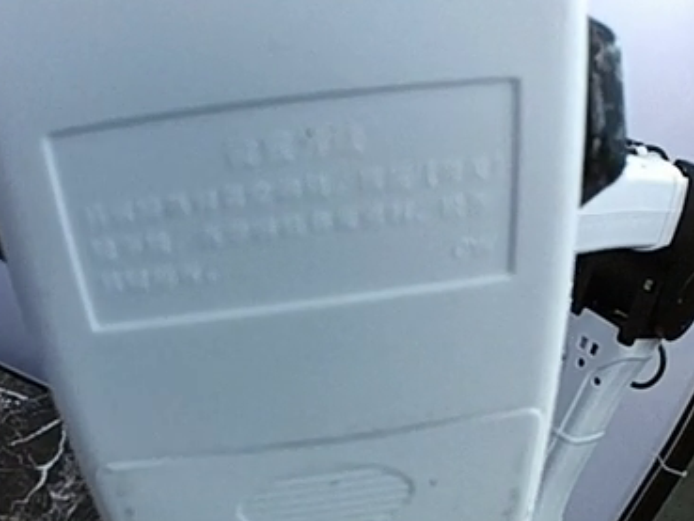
Estimate the camera's range to point (331, 232). Answer in cm. 5.5
From point (269, 480), how far is point (525, 450) (cm)? 2.8
Compute the depth of point (230, 72) in camera coordinates. Answer in cm. 4.8
Can you tell how much farther the camera is from point (614, 427) than from point (269, 480) (cm)? 65.9
Depth estimate for point (589, 164), please. Answer in cm. 5.9
What's the range from the camera to point (525, 450) (cm)? 6.8
Is it more than 3.1 cm from the camera to point (123, 493)? (yes/no) Yes.
